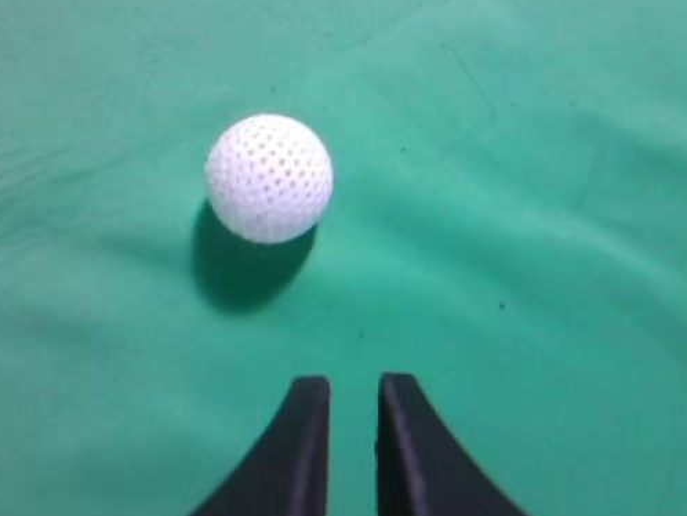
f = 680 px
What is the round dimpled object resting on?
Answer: A green, cloth-like surface.
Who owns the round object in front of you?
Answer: I can't tell from a photo.
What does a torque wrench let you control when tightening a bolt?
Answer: How much torque is applied.
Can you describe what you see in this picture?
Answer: A white dimpled ball sits on a wrinkled green surface, with two dark gripper fingers at the bottom edge.
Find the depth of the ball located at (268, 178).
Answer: 198 mm
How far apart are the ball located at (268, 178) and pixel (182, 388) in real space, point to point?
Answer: 83 mm
